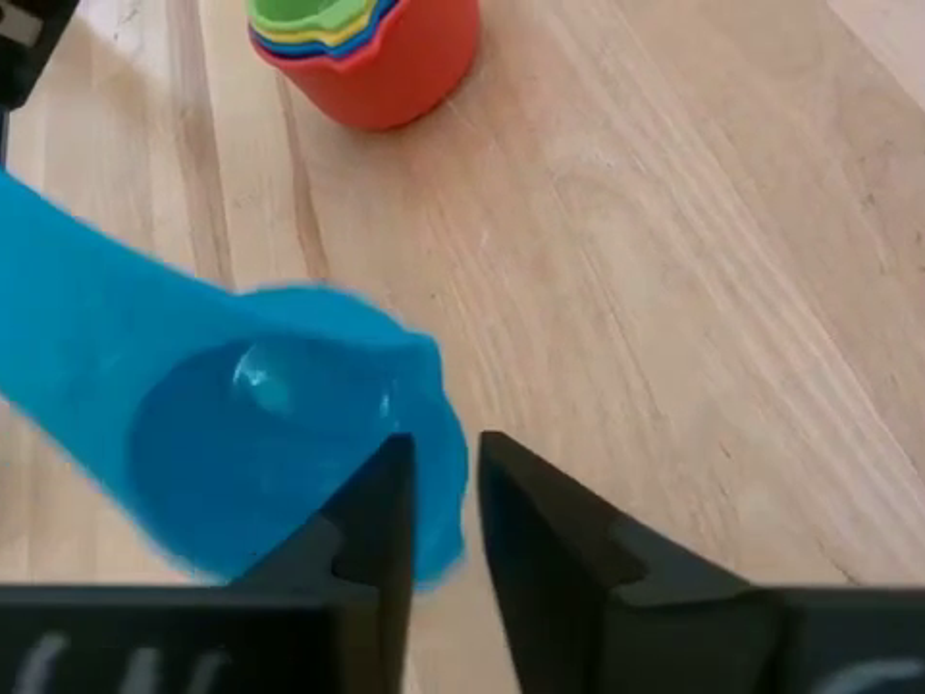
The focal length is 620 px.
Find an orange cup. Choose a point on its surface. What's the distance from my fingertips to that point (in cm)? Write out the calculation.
Where the fingertips would meet: pixel (442, 456), depth ≈ 10.9 cm
Orange cup: pixel (382, 87), depth ≈ 22.4 cm
Ahead = object depth - fingertip depth = 22.4 - 10.9 = 11.5 cm
Right of the fingertips ≈ -1.0 cm
Down from the fingertips ≈ -11.3 cm
Distance = √(ahead² + right² + down²) = √(11.5² + (-1.0)² + (-11.3)²) = 16.2 cm
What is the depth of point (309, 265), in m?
0.26
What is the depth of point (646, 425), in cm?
17.5
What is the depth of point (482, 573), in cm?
18.5
